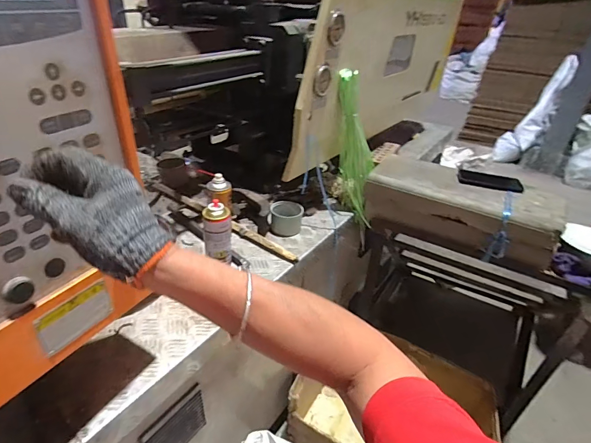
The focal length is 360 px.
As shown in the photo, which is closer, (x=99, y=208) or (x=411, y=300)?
(x=99, y=208)

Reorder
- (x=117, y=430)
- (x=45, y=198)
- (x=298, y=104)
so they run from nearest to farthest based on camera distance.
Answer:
(x=45, y=198)
(x=117, y=430)
(x=298, y=104)

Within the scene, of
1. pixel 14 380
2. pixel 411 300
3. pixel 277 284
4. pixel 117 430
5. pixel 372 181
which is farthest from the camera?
pixel 411 300

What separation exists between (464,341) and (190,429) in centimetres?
183.0

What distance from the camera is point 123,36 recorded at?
78.3 centimetres

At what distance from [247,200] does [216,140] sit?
1.510 ft

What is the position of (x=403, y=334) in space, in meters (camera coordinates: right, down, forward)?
(0.655, 0.698, 2.219)

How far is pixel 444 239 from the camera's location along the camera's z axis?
1141 millimetres

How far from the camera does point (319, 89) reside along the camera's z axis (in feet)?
2.998

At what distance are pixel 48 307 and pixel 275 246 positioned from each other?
23.43 inches

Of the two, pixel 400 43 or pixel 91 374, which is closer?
pixel 91 374

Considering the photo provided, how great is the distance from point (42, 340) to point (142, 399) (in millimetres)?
264

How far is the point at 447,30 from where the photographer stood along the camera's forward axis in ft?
5.367

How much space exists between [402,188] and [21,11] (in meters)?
0.929

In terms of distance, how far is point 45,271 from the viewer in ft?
1.302

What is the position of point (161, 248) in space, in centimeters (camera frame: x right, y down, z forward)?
(-10.3, 2.1, 26.4)

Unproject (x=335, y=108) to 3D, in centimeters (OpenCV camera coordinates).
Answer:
(10.9, -31.9, 103.8)

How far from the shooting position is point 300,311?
0.984 feet

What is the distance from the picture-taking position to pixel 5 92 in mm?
319

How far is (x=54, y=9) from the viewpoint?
0.341 m

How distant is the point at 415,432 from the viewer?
0.243m

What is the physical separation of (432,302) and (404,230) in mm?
1181
